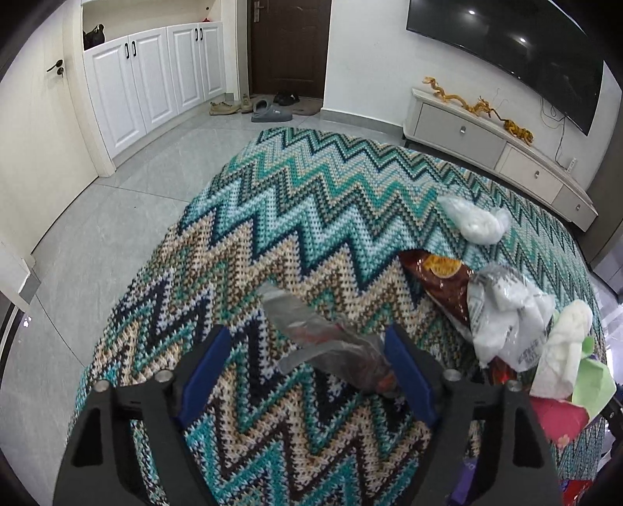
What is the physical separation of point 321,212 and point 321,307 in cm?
9.1

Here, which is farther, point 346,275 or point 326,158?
point 326,158

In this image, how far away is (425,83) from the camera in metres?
0.994

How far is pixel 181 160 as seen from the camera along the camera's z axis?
1.164m

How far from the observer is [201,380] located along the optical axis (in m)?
0.073

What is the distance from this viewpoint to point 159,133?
4.520 ft

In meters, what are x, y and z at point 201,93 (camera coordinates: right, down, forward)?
(-0.958, -1.524, 1.590)

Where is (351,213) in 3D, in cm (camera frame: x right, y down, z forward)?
(3.8, -4.4, 20.8)

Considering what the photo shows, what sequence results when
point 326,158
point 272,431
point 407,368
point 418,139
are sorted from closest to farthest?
point 407,368, point 272,431, point 326,158, point 418,139

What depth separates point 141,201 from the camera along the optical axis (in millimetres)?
939

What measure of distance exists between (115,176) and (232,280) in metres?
1.634

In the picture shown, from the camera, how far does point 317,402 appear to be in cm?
11.7

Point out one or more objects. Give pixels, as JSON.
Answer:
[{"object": "clear crinkled wrapper", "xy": [323, 343]}]

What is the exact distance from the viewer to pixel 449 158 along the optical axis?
1.260 metres

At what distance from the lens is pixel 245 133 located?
4.453 feet

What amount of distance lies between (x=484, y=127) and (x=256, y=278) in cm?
150.8

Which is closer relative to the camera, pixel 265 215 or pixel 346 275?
pixel 346 275

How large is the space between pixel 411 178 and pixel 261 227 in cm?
18.4
